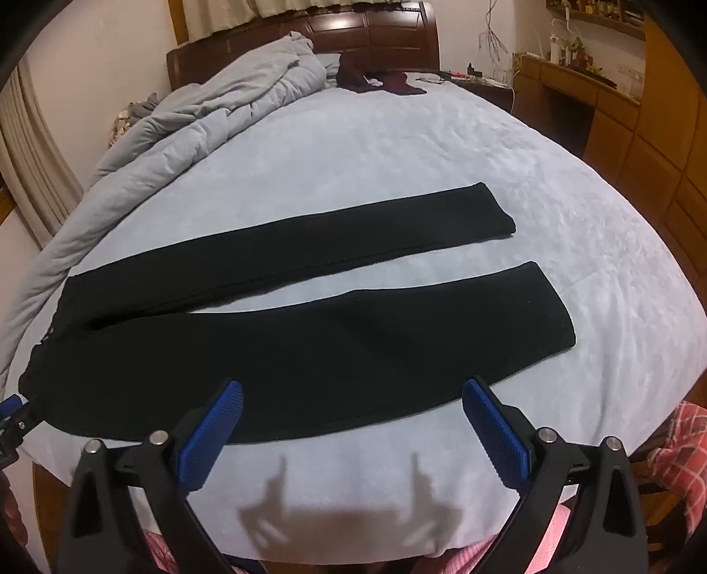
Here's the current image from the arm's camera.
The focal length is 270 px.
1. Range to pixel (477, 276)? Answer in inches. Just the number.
11.7
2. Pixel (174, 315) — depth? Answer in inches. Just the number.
11.9
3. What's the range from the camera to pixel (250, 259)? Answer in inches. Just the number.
13.4
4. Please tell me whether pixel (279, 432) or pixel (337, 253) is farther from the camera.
pixel (337, 253)
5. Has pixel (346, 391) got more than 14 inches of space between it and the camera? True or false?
False.
